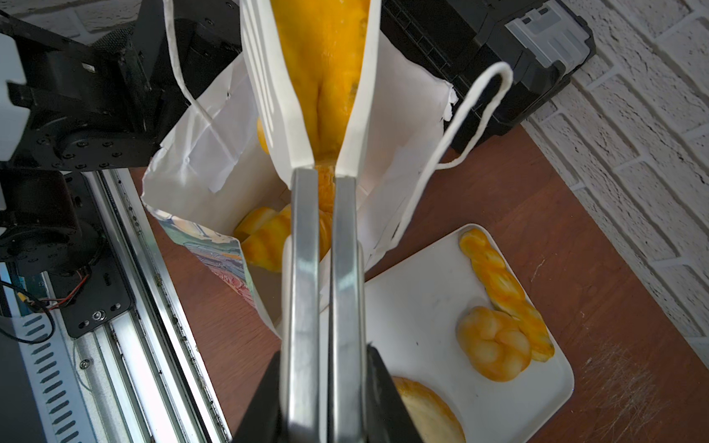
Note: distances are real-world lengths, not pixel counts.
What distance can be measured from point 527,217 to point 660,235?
0.197 m

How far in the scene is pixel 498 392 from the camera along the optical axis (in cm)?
44.1

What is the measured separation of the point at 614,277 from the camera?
0.567m

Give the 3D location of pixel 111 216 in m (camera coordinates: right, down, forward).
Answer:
(-0.328, -0.006, 0.347)

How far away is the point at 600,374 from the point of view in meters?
0.502

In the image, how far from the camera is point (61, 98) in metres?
0.149

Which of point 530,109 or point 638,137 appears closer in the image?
point 530,109

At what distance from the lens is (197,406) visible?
329 mm

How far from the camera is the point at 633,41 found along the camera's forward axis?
1.439 ft

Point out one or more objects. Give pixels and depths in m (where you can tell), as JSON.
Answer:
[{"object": "knot roll", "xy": [491, 345], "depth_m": 0.416}, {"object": "white cord handle", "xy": [460, 114]}, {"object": "loaf", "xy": [434, 416], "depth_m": 0.351}, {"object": "braided stick", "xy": [499, 280], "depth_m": 0.458}]

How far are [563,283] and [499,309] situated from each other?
0.518ft

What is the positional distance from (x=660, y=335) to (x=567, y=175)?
0.971ft

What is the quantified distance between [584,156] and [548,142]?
63 millimetres

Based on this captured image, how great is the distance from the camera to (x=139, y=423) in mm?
305

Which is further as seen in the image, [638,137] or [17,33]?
[638,137]

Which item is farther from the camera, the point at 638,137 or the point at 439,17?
the point at 638,137

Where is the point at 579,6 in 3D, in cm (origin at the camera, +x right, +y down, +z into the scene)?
(35.1, -31.7, 46.2)

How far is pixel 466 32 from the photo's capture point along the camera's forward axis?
0.406 metres
